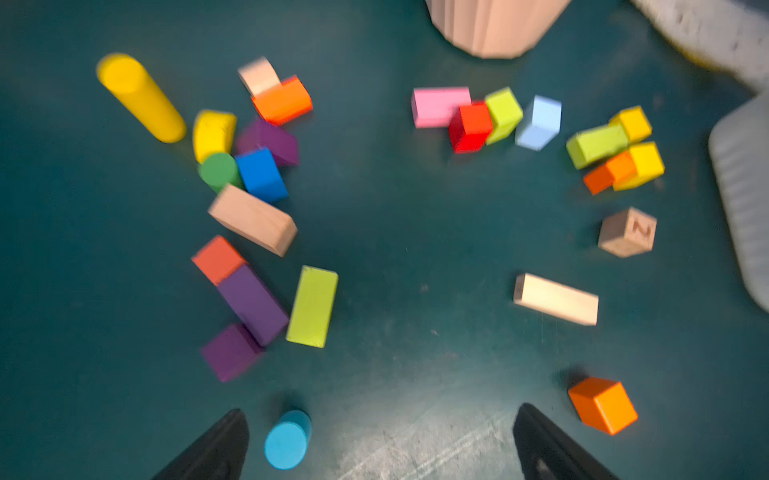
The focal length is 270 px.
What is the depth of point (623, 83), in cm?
32.5
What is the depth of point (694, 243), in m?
0.293
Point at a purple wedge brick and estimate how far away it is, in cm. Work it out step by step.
Position in the image: (252, 302)
Edge pixels: (231, 274), (277, 335)
Size in pixels = √((277 − 231)² + (335 − 274)²) = 76 px
Actual size ≈ 6.1 cm
Depth = focal length × actual size / size in pixels = 270 × 6.1 / 76 = 21.7 cm
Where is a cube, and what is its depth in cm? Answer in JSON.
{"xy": [538, 131], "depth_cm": 27.2}
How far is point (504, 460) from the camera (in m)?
0.231
